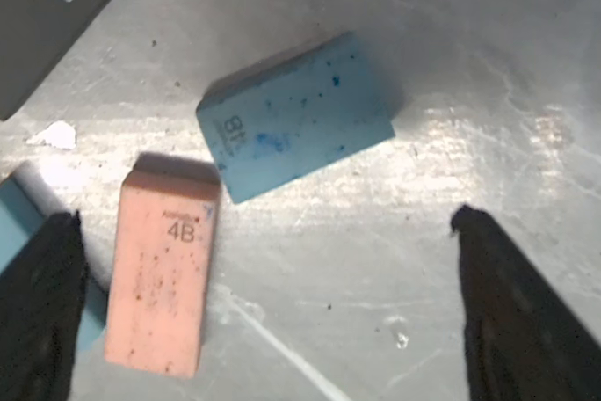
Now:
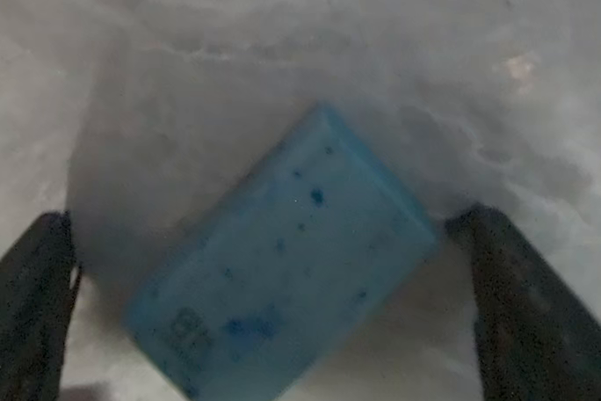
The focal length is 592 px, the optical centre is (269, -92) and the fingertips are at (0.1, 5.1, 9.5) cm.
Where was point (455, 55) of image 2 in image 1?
[513, 34]
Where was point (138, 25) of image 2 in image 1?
out of view
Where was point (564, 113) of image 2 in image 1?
[569, 92]
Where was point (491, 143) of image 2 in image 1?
[518, 96]
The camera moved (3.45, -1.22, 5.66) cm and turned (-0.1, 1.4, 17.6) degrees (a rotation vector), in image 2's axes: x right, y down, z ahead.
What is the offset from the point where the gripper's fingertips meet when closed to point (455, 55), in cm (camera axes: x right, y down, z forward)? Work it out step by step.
In image 1: (513, 34)
Lens distortion: small
With the camera's turn undone = (513, 34) rotated by (0.1, -1.4, -17.6) degrees = (523, -45)
Disparity in y = -45 - 55 = -100 px
Pixels from centre = -45 - (-92) = 47 px
Depth = (focal length * move down - pixels from centre * move ahead) / disparity = (592 * (-1.22) - 47 * 5.66) / (-100) = (-722.24 - 266.02) / (-100) = -988.26 / (-100) = 9.9 cm
Right of the camera ~ 3.1 cm
Down from the camera ~ 2.3 cm
From the fingertips = (right, down, depth) - fingertips = (3.1, 2.3, 9.9) - (0.1, 5.1, 9.5) = (3.0, -2.8, 0.4) cm
Between the fingers? no
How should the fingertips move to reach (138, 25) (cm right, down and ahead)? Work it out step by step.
In image 1: out of view, so can't triangulate
Estimated depth ~ 9.7 cm
Right of the camera = (x - centre x) * depth / focal length = (138 - 269) * 9.7 / 592 = -2.1 cm
Down from the camera = (y - centre y) * depth / focal length = (25 - (-92)) * 9.7 / 592 = 1.9 cm
From the fingertips = (right, down, depth) - fingertips = (-2.1, 1.9, 9.7) - (0.1, 5.1, 9.5) = (-2.2, -3.2, 0.2) cm
Between the fingers? no
